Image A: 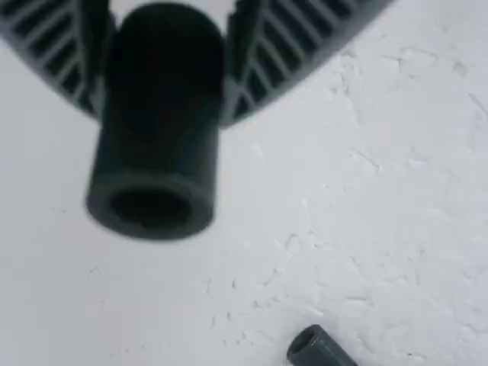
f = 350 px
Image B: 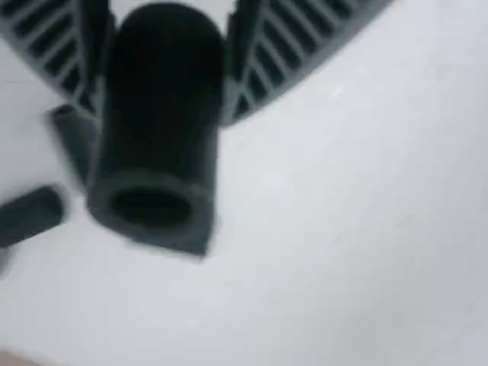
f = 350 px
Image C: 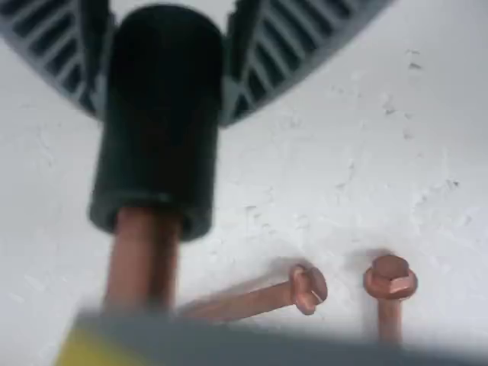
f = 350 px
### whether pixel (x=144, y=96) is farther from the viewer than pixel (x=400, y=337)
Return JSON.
{"value": false}

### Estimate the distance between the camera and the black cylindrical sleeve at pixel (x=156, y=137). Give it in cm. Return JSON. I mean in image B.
{"value_cm": 9.2}

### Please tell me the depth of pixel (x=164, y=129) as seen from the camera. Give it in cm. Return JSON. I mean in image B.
{"value_cm": 9.3}

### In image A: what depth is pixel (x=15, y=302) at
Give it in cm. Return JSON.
{"value_cm": 25.1}

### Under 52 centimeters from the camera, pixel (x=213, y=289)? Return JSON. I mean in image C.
{"value": true}

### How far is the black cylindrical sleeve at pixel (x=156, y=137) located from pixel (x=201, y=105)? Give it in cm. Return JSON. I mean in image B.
{"value_cm": 1.7}

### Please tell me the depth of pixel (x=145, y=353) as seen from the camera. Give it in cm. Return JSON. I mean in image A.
{"value_cm": 24.0}

